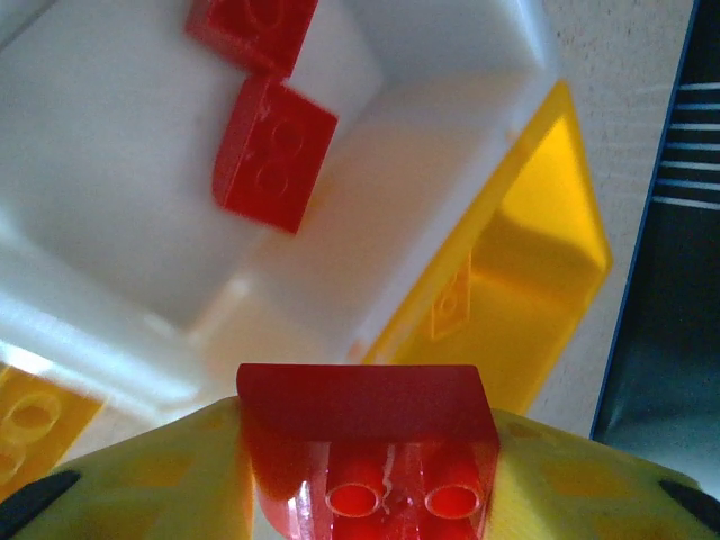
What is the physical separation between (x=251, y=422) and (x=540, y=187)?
0.170 meters

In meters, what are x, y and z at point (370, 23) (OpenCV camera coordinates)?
(0.004, -0.101, 0.178)

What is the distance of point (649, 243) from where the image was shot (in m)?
0.472

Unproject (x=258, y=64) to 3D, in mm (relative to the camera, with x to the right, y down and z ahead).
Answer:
(-34, -68, 145)

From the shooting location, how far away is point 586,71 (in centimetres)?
30.7

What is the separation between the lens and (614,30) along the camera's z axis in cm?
31.6

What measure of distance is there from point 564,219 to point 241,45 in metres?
0.158

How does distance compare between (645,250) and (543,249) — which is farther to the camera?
(645,250)

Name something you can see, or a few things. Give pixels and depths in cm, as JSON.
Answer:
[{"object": "white container", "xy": [136, 226], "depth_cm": 15.2}, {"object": "red lego", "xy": [366, 421], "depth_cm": 7.1}, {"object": "yellow container", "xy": [539, 281], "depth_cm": 23.3}]

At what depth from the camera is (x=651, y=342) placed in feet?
1.594

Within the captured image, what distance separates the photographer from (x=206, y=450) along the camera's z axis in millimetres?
69

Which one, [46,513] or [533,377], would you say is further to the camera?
[533,377]

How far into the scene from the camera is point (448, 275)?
140mm

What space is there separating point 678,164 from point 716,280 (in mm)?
122

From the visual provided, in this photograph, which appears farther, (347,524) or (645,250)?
(645,250)

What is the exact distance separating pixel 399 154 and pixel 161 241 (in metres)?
0.093

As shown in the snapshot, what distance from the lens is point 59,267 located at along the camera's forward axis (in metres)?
0.141

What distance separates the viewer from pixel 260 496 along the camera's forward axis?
0.256 feet
